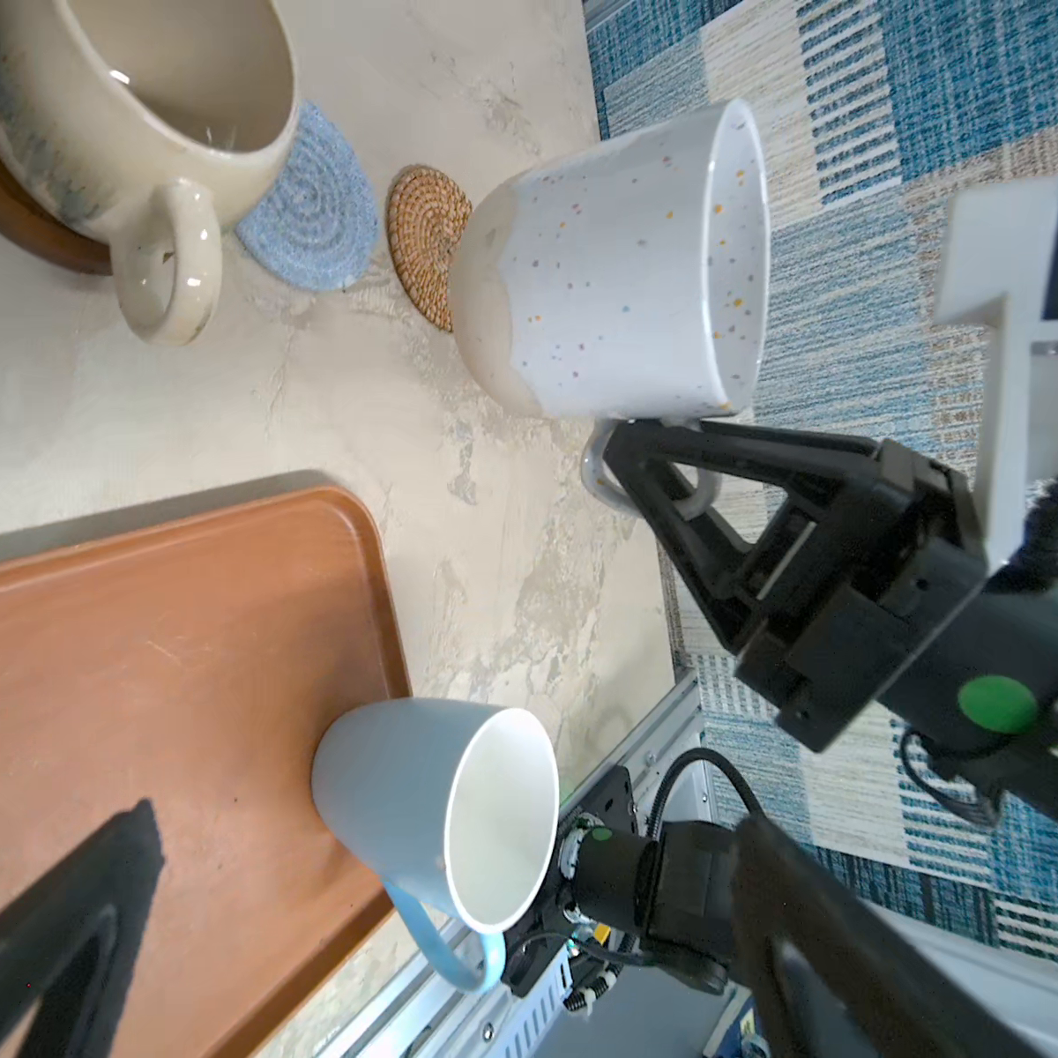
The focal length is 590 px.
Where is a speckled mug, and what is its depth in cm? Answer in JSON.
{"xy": [613, 251], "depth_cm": 17.4}
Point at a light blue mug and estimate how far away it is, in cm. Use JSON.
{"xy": [431, 773], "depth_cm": 24.5}
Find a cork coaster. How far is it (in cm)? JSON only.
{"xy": [431, 207], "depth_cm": 41.2}
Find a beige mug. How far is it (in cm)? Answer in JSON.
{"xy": [125, 126], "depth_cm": 17.7}
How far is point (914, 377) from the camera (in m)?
0.534
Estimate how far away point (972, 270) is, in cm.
14.6
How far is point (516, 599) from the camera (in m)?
0.454
